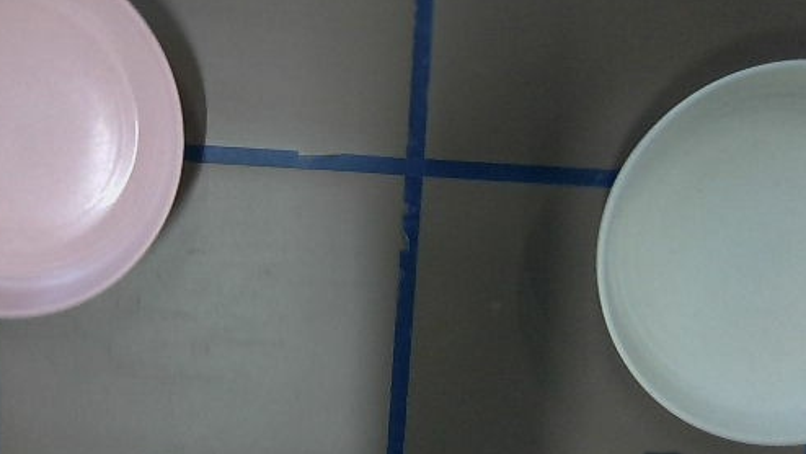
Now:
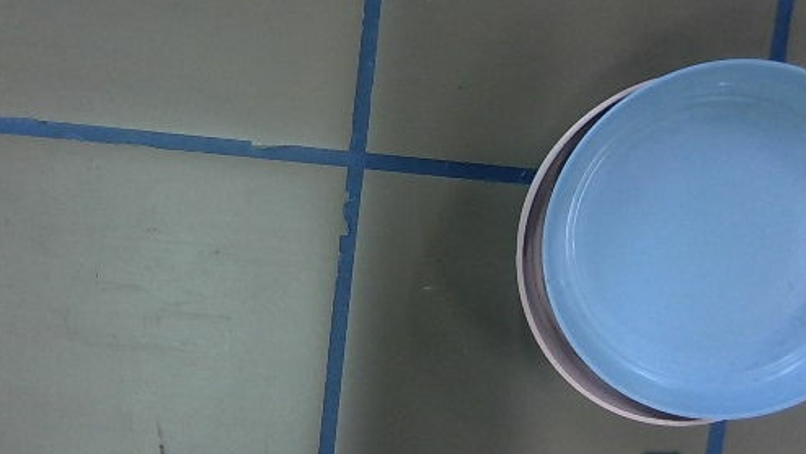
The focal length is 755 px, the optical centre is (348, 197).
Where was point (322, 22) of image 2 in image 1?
[370, 16]
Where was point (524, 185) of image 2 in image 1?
[601, 189]
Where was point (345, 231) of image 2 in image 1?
[405, 245]
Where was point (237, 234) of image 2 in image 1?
[286, 254]
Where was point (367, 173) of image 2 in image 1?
[427, 182]
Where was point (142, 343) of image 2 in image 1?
[190, 373]
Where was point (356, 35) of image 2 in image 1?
[409, 29]
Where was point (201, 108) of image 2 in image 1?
[240, 119]
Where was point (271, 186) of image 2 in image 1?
[321, 201]
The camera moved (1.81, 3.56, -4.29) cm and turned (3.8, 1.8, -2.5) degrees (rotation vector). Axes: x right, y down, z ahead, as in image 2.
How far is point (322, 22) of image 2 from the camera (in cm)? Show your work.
In image 1: (370, 16)
Lens distortion: small
Without the rotation = (370, 16) rotated by (-3.8, -1.8, 2.5) degrees = (353, 69)
Shift in y = 69 - 22 = 47 px
Pixels from centre = 69 - 197 = -128 px
Depth = (focal length * move down - pixels from centre * move ahead) / shift = (755 * 3.56 - (-128) * (-4.29)) / 47 = (2687.8 - 549.12) / 47 = 2138.68 / 47 = 45.5 cm
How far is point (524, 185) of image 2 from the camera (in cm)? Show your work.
In image 1: (601, 189)
Lens distortion: small
Without the rotation = (601, 189) rotated by (-3.8, -1.8, 2.5) degrees = (574, 249)
Shift in y = 249 - 185 = 64 px
Pixels from centre = 249 - 197 = 52 px
Depth = (focal length * move down - pixels from centre * move ahead) / shift = (755 * 3.56 - 52 * (-4.29)) / 64 = (2687.8 - (-223.08)) / 64 = 2910.88 / 64 = 45.5 cm
